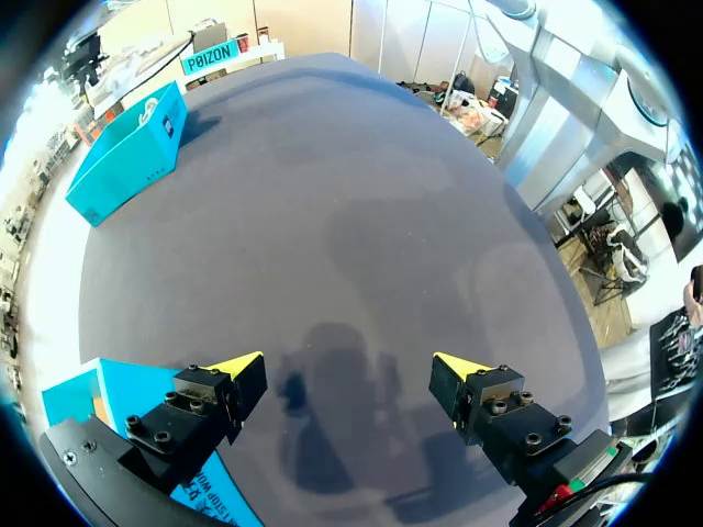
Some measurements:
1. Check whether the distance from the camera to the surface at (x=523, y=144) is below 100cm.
yes
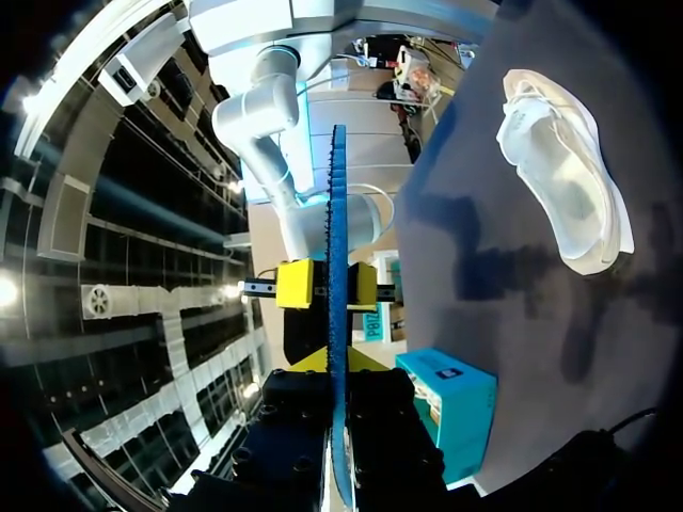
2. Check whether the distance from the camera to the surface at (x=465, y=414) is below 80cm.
yes
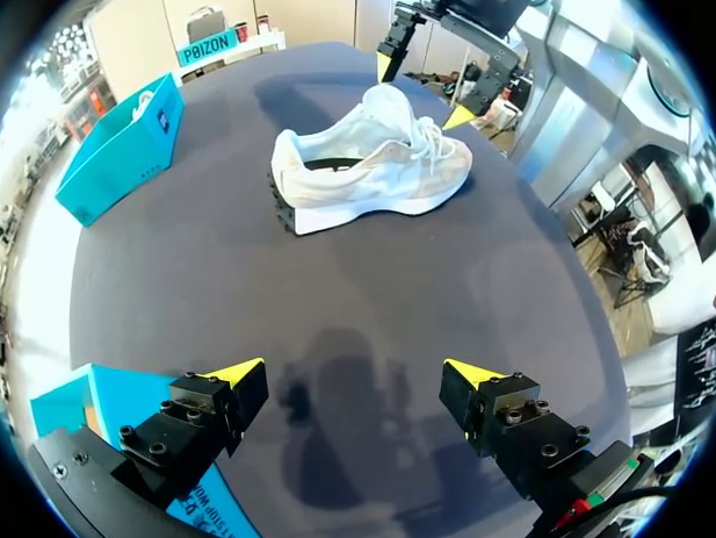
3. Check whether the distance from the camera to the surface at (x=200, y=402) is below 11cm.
yes
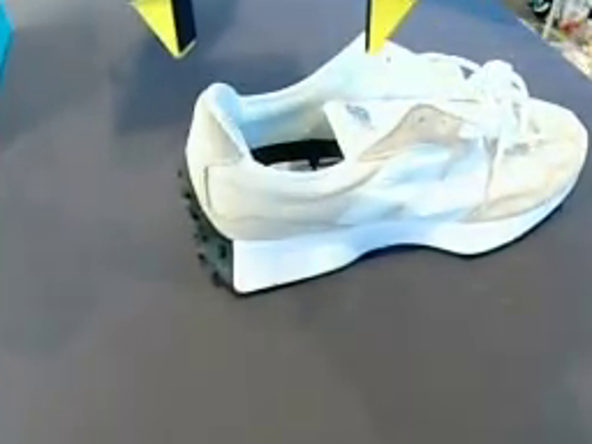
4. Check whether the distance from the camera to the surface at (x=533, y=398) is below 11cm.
no
